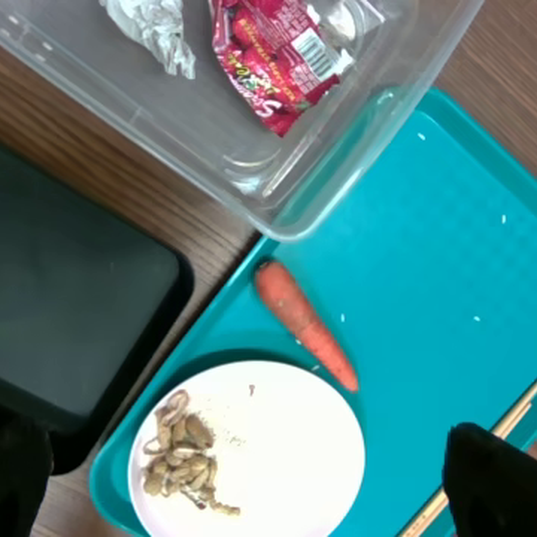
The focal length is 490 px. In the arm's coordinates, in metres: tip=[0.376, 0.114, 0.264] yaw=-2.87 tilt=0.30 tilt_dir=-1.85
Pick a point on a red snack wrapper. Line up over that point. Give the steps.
Red snack wrapper: pixel (275, 54)
Where the gripper would land: (189, 242)
Error right in the picture ~ 0.055 m
Error up in the picture ~ 0.126 m
Picture right, in the arm's axes = (cos(yaw), sin(yaw)) = (cos(-2.87), sin(-2.87)) = (-0.963, -0.268)
Picture up, in the arm's axes = (-sin(yaw), cos(yaw)) = (0.268, -0.963)
Move = error right * picture right + error up * picture up = 0.055 * (-0.963, -0.268) + 0.126 * (0.268, -0.963) = (-0.019, -0.136) m
Goal = tip + move = (0.376, 0.114) + (-0.019, -0.136) = (0.357, -0.022) m
Length of the move = sqrt((-0.019)**2 + (-0.136)**2) = 0.137 m
Already lined up (within 0.02 m)? 0.137 >= 0.02, so no
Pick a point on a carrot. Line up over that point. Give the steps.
Carrot: pixel (279, 290)
Where the gripper would land: (189, 242)
Error right in the picture ~ 0.061 m
Error up in the picture ~ -0.030 m
Picture right, in the arm's axes = (cos(yaw), sin(yaw)) = (cos(-2.87), sin(-2.87)) = (-0.963, -0.268)
Picture up, in the arm's axes = (-sin(yaw), cos(yaw)) = (0.268, -0.963)
Move = error right * picture right + error up * picture up = 0.061 * (-0.963, -0.268) + (-0.030) * (0.268, -0.963) = (-0.067, 0.013) m
Goal = tip + move = (0.376, 0.114) + (-0.067, 0.013) = (0.309, 0.127) m
Length of the move = sqrt((-0.067)**2 + 0.013**2) = 0.068 m
Already lined up (within 0.02 m)? 0.068 >= 0.02, so no
